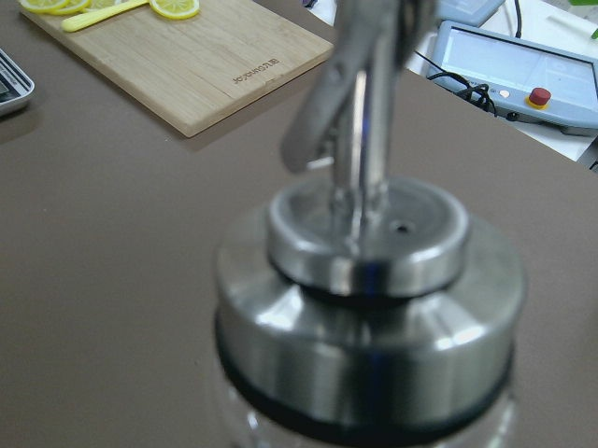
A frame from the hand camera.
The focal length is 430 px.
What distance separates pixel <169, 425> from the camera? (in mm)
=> 270 millimeters from the camera.
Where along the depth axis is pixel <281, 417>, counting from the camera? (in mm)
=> Roughly 150 millimeters.
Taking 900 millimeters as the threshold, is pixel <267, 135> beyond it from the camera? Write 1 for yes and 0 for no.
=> 0
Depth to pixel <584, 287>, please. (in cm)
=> The camera is 37.4 centimeters from pixel <584, 287>.
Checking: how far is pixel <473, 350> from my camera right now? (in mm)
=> Around 162 millimeters.
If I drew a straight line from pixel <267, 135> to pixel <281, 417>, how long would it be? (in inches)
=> Around 13.5 inches.
